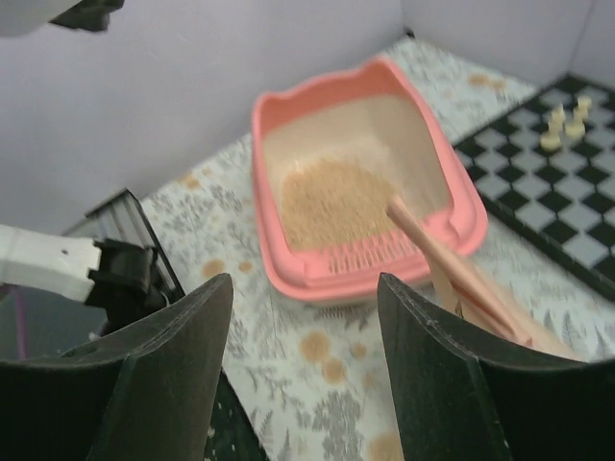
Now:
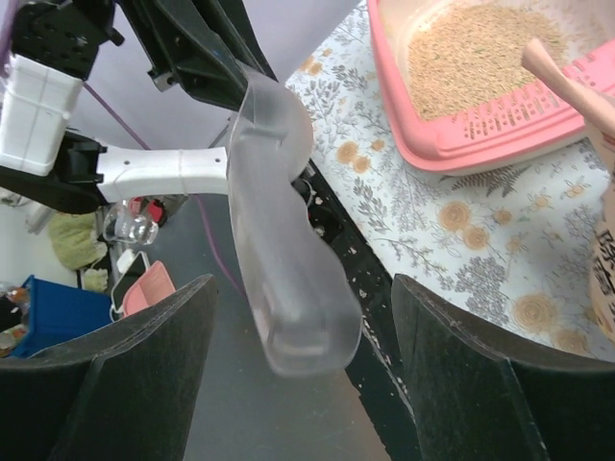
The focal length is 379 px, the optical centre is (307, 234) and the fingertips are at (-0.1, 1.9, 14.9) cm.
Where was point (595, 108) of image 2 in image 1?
[445, 258]
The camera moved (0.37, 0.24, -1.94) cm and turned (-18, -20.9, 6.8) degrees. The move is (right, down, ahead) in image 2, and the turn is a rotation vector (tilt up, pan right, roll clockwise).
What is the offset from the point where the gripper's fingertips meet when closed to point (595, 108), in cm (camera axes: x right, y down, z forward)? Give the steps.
Match in image 1: (445, 258)
Lens distortion: small
Corrected for the turn = (445, 258) rotated by (18, 20.9, -6.8) degrees = (642, 94)
Disparity in x = 642 − 595 = 47 px
Pixels from centre = 642 − 307 = 335 px
Depth = (focal length × move right − pixels from centre × move ahead) ÷ disparity = (379 × 0.37 − 335 × (-1.94)) ÷ 47 = (140.23 − (-649.9)) ÷ 47 = 790.13 ÷ 47 = 16.8 cm
Right of the camera ≈ 12.9 cm
Down from the camera ≈ -5.7 cm
Offset = (right, down, depth) − fingertips = (12.9, -5.7, 16.8) − (-0.1, 1.9, 14.9) = (13.0, -7.6, 1.9) cm
Would the fingertips close on that exact spot? no
